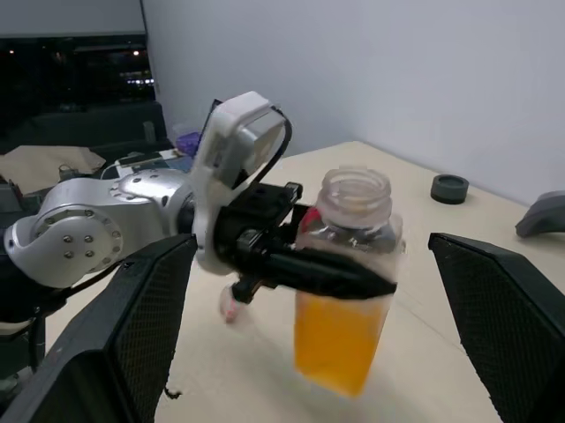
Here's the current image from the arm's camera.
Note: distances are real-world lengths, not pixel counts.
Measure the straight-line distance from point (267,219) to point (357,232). 5.8 cm
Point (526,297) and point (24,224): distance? 27.1 cm
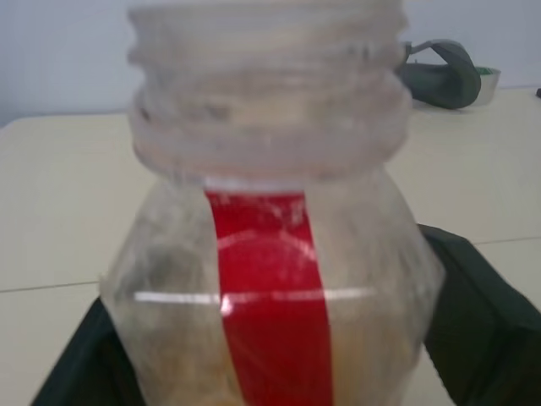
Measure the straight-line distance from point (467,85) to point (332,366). 51.3 cm
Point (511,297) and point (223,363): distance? 5.8 cm
